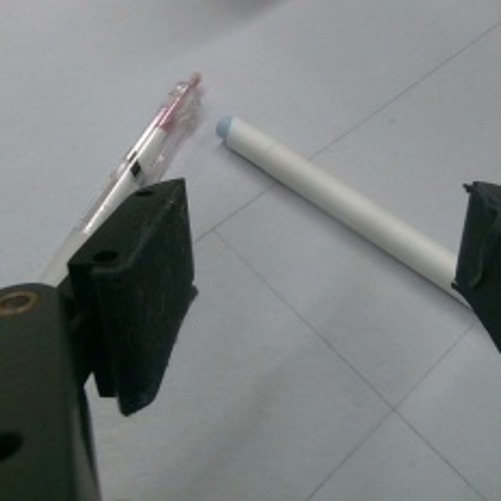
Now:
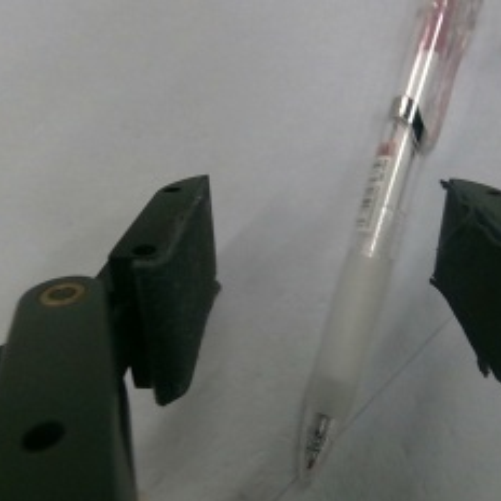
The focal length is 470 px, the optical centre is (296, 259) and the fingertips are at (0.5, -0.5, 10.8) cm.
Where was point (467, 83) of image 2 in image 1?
[188, 150]
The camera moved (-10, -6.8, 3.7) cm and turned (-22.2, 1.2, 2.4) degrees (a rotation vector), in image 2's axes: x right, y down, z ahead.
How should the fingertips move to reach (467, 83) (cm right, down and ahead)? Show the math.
Match in image 1: (188, 150)
Lens distortion: small
Corrected for the turn = (188, 150) rotated by (22.2, -1.2, -2.4) degrees = (146, -68)
Shift in x = 146 − 467 = -321 px
Pixels from centre = 146 − 296 = -150 px
Depth = (focal length × move right − pixels from centre × move ahead) ÷ shift = (470 × (-10) − (-150) × 3.7) ÷ (-321) = (-4700 − (-555)) ÷ (-321) = -4145 ÷ (-321) = 12.9 cm
Right of the camera = (x − centre x) × depth ÷ focal length = (467 − 296) × 12.9 ÷ 470 = 4.7 cm
Down from the camera = (y − centre y) × depth ÷ focal length = (83 − 259) × 12.9 ÷ 470 = -4.8 cm
From the fingertips = (right, down, depth) − fingertips = (4.7, -4.8, 12.9) − (0.5, -0.5, 10.8) = (4.2, -4.3, 2.1) cm
Between the fingers? no
